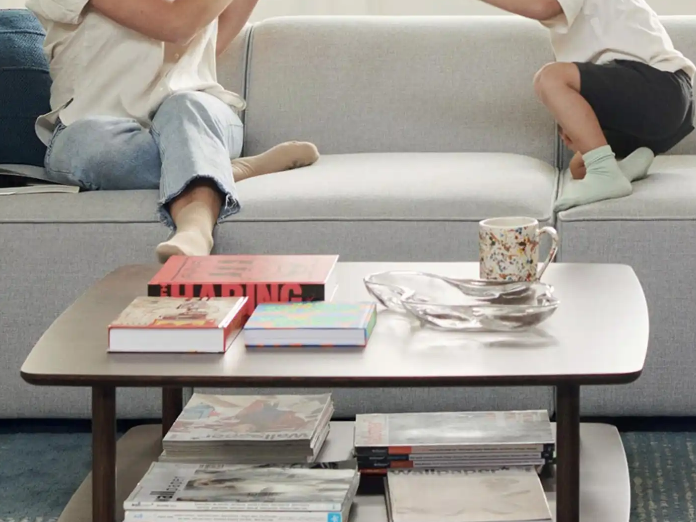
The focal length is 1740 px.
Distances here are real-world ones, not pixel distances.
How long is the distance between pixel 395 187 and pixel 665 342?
1.76 ft

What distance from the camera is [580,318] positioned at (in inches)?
86.3

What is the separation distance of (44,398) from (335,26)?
3.62 feet

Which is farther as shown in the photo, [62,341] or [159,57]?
[159,57]

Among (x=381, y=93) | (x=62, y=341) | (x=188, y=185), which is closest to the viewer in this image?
(x=62, y=341)

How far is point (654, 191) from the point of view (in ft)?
9.95

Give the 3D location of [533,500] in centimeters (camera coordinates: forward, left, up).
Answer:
(216, -23, -30)

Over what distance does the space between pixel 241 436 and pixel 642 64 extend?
4.50ft

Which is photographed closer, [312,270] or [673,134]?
[312,270]

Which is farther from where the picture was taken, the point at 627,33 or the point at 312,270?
the point at 627,33

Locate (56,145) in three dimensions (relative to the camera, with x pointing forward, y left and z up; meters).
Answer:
(3.13, 0.52, 0.21)

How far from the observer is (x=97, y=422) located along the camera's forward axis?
6.65ft

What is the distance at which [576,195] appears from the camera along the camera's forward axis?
3.02 metres

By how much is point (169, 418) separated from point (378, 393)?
531mm

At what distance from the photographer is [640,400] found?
9.71 ft

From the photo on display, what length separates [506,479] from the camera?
224 cm

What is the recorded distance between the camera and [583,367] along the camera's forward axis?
1962mm

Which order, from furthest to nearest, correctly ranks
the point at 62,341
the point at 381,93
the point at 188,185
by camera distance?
1. the point at 381,93
2. the point at 188,185
3. the point at 62,341

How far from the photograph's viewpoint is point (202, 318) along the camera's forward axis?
6.91ft

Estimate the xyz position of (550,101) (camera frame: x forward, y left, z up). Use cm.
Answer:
(323, -38, 30)

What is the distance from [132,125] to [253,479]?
1116 millimetres

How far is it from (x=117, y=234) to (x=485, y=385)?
3.90 feet

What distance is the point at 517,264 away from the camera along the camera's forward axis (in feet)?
7.51
